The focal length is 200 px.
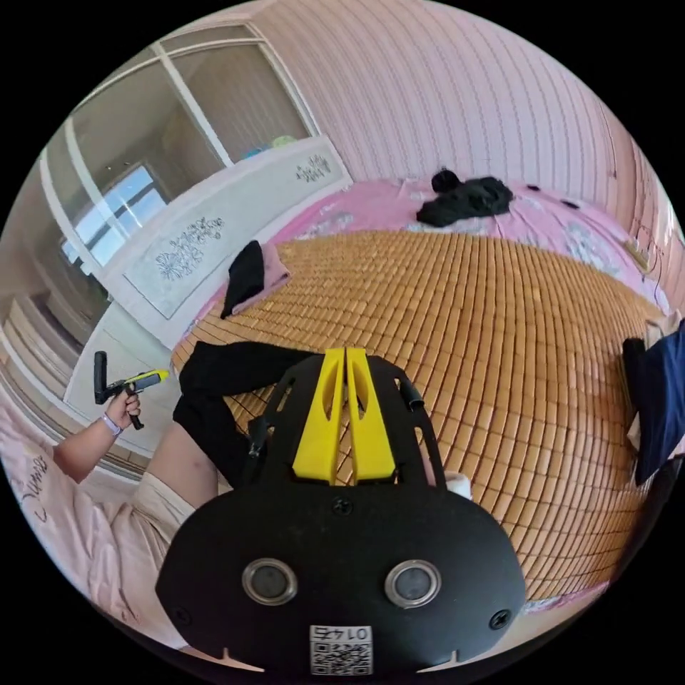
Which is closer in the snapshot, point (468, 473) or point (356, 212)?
point (468, 473)

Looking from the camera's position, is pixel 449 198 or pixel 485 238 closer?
pixel 485 238

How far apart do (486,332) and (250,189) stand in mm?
1268

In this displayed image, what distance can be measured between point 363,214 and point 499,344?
84.5 cm

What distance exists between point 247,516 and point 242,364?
489 mm

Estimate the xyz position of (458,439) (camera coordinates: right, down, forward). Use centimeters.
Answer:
(16.6, 13.2, 24.3)

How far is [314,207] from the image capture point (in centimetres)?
111.9

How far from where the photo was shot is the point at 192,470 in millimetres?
313

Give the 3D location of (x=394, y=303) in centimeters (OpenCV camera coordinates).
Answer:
(11.4, -10.0, 43.1)

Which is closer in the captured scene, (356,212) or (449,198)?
(449,198)

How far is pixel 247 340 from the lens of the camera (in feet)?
1.79

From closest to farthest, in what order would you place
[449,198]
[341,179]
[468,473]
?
[468,473] < [449,198] < [341,179]

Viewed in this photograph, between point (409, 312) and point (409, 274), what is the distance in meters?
0.14

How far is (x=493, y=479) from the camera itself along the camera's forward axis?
19.1cm

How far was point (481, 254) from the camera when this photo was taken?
0.43 meters

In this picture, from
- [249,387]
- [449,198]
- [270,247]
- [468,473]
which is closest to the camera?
[468,473]

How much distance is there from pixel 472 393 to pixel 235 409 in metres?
0.48

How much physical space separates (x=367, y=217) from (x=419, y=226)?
28.9cm

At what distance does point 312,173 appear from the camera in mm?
1068

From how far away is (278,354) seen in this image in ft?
1.43

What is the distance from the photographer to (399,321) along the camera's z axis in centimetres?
40.0

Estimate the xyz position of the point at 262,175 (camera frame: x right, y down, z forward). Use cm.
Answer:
(-47.4, -100.0, 84.6)

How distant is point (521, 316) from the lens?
30.2 cm
